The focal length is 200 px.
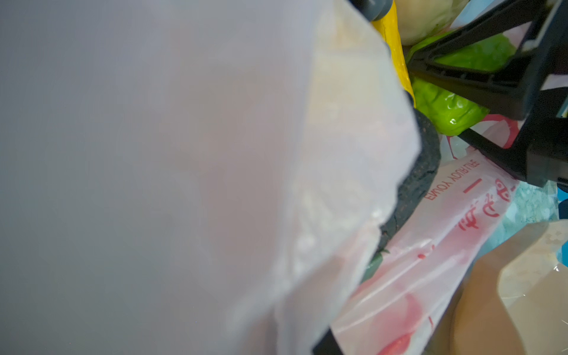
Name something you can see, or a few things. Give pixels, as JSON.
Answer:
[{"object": "green fruit", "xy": [445, 108]}]

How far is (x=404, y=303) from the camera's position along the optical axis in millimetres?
97
